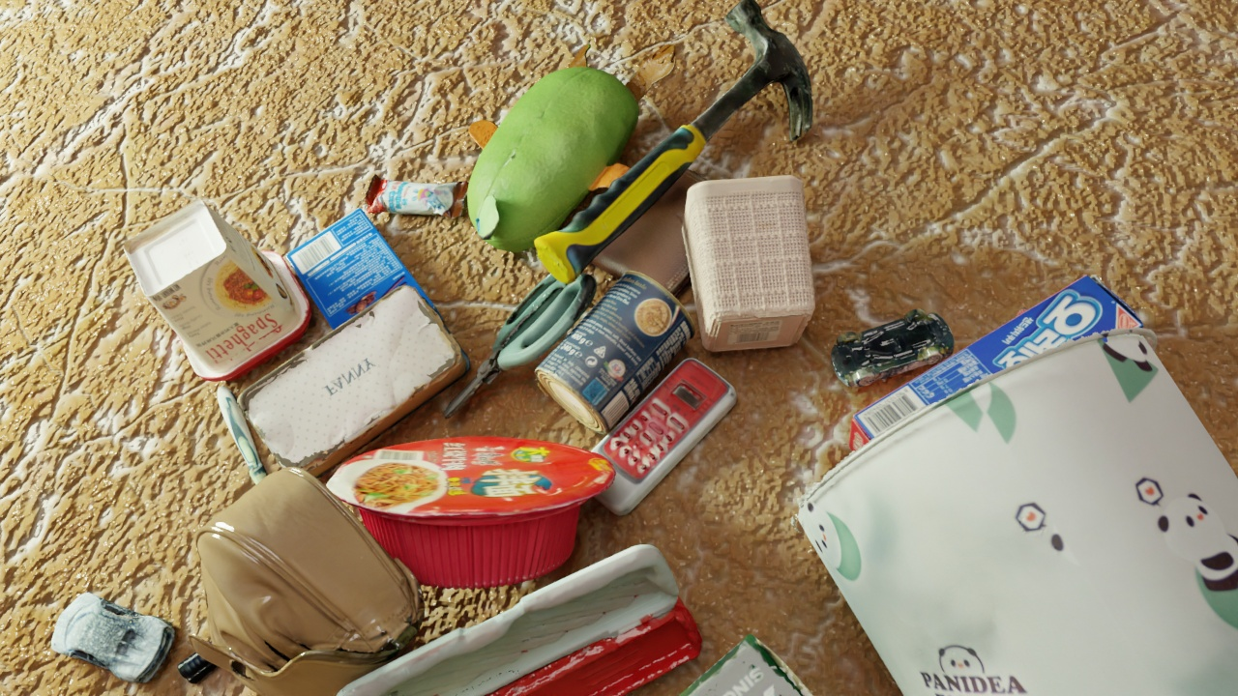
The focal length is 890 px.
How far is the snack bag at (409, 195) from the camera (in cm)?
85.5
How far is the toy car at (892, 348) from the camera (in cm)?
67.3
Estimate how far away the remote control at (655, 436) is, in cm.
68.3
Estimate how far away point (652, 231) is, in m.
0.759
